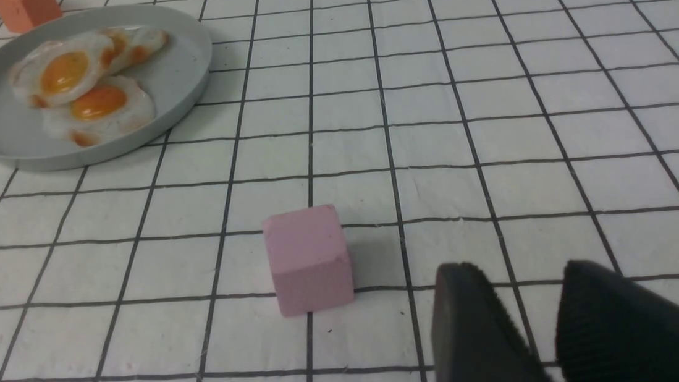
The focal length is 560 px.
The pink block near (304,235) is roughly 34 millimetres across.
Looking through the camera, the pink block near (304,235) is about 251 millimetres away.
